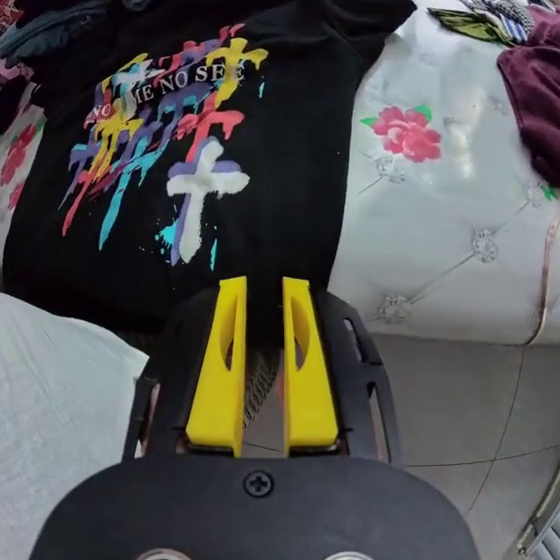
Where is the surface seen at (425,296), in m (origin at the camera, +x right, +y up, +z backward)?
(0.220, -0.023, -0.351)

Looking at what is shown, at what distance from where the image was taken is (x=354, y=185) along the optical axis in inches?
14.60

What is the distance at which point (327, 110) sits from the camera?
37.7 centimetres

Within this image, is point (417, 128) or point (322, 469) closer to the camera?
point (322, 469)

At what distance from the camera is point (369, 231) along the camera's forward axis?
1.179 feet

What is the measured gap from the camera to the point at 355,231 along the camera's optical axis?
362 millimetres

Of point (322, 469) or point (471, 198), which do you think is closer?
point (322, 469)

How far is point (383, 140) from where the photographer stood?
1.236 ft

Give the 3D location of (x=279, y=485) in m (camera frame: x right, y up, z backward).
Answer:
(0.001, -0.043, -0.043)

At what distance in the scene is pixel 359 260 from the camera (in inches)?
14.18

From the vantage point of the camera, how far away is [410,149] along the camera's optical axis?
36.8 cm

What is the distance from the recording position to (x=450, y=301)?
0.344 metres

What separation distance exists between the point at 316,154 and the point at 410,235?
18.9 centimetres

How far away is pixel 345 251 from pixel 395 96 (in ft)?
1.083

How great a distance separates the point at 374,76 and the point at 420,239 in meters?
0.336

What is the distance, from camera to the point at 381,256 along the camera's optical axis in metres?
0.356

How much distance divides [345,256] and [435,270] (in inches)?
5.55

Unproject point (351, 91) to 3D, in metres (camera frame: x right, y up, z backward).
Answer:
(0.135, 0.332, -0.374)

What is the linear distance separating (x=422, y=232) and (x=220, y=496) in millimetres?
400

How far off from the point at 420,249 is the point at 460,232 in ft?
0.261

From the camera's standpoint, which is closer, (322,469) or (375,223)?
(322,469)
